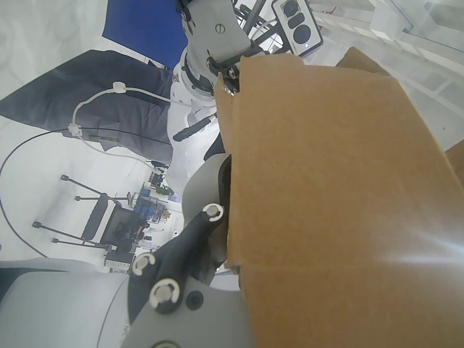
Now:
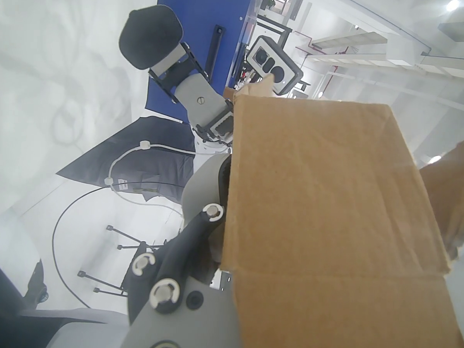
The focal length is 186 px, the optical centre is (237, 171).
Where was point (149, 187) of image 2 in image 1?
[108, 136]
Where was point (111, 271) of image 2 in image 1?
[70, 222]
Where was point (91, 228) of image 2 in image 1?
[42, 178]
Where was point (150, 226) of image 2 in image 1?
[111, 178]
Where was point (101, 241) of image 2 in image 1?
[56, 191]
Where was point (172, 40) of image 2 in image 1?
out of view
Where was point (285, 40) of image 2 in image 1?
out of view
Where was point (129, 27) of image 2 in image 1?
out of view
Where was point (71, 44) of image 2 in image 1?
out of view
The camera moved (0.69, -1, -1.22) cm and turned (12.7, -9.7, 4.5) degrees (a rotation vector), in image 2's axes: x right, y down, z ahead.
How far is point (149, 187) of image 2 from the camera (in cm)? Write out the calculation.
In image 1: (108, 136)
Lens distortion: small
With the camera's turn undone = (108, 136) rotated by (-12.7, 9.7, -4.5) degrees = (151, 187)
Disparity in x = 151 - 149 = 2 px, too small to triangulate
Depth ≈ 74.1 cm
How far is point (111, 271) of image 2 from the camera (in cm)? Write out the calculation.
In image 1: (70, 222)
Lens distortion: too large to triangulate
Depth ≈ 219.6 cm
